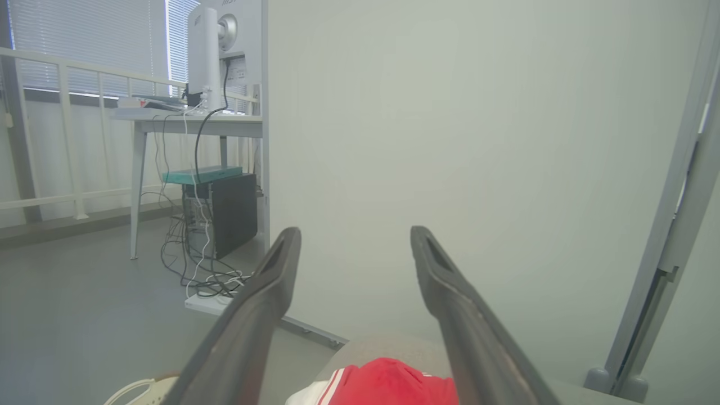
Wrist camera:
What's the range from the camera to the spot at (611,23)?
The camera is 18.5 in from the spot at (611,23).
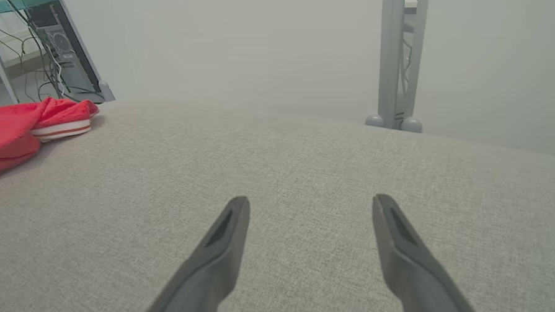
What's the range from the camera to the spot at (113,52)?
The camera is 39.5 in from the spot at (113,52).
